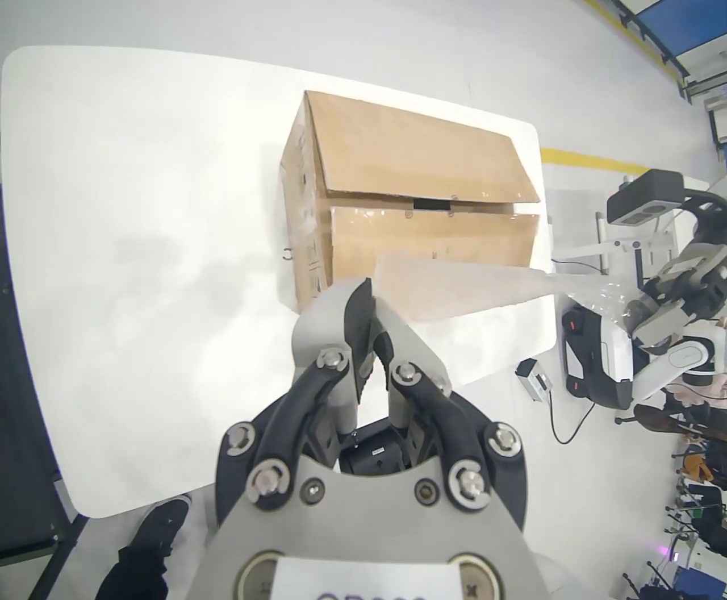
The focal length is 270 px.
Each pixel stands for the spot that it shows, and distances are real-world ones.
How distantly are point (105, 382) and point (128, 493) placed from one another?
0.487ft

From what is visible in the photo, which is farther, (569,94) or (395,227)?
(569,94)

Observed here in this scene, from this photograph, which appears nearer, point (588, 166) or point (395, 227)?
point (395, 227)

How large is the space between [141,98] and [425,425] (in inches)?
19.56

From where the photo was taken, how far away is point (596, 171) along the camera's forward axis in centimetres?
195.3

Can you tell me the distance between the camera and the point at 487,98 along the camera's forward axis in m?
1.444

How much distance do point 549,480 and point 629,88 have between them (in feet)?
11.912

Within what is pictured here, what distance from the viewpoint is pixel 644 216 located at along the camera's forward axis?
25.1 centimetres

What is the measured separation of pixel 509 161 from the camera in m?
0.366

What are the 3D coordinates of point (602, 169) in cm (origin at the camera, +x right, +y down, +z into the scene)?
(178.8, -101.9, 199.5)

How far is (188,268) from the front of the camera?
355 millimetres

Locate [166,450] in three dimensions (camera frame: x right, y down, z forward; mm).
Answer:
(-274, 201, 344)

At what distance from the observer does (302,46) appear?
3.292 ft

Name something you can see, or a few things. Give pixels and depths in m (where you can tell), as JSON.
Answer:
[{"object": "sheet", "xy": [473, 280]}, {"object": "box", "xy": [409, 187], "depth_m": 0.275}]

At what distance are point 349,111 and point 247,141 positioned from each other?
193mm

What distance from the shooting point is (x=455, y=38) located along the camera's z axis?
1346 mm

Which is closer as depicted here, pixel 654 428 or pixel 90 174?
pixel 90 174

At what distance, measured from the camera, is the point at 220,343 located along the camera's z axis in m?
0.374
